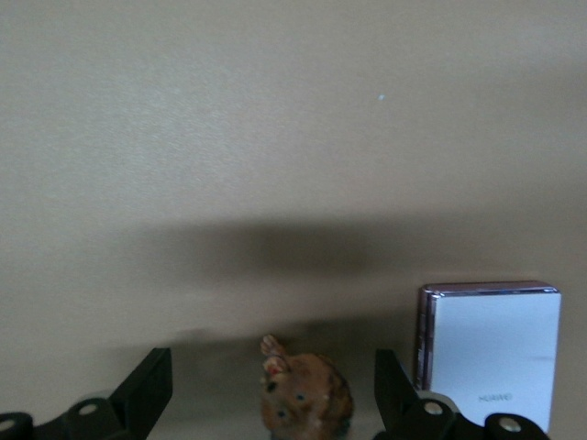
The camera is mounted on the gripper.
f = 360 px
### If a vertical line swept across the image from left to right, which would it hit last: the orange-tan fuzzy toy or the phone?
the phone

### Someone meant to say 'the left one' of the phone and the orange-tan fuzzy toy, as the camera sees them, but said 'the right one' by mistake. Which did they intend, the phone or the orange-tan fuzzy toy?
the orange-tan fuzzy toy

